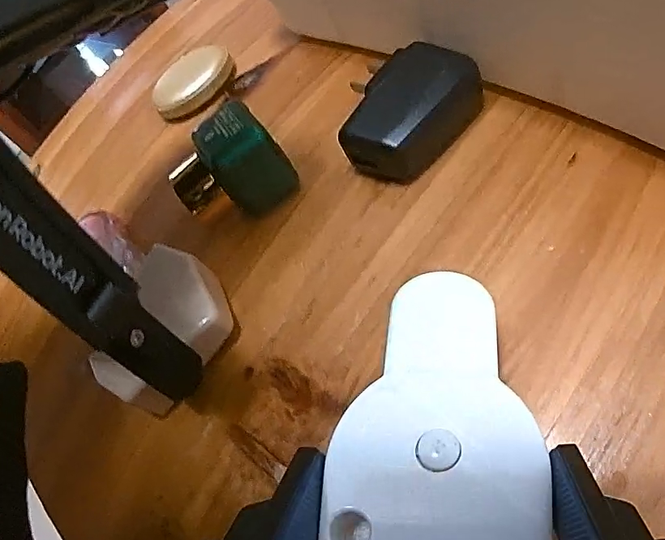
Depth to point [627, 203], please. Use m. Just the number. 0.147
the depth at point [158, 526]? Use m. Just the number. 0.162
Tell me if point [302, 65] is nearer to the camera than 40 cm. yep
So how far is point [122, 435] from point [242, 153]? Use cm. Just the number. 12.1
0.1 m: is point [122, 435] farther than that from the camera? yep
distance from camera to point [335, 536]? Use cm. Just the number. 9.8
